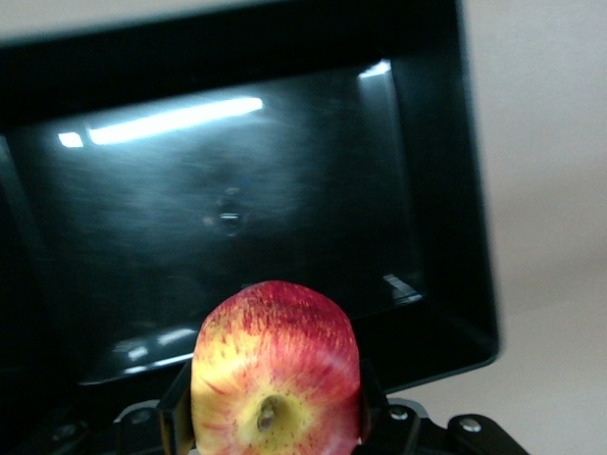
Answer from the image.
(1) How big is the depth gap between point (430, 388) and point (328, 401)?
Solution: 22.6 centimeters
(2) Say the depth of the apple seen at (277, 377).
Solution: 12.8 centimeters
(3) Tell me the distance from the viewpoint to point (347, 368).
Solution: 13.6 centimeters
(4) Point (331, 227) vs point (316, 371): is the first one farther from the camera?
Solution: yes
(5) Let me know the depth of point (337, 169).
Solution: 31.2 centimeters
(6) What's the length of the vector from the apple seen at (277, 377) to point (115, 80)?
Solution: 22.0 centimeters
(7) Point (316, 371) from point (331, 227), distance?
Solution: 19.5 centimeters
